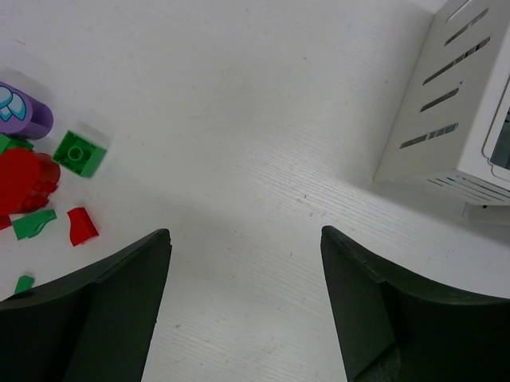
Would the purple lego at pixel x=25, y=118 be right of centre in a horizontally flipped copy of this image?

yes

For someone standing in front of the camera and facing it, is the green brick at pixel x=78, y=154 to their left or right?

right

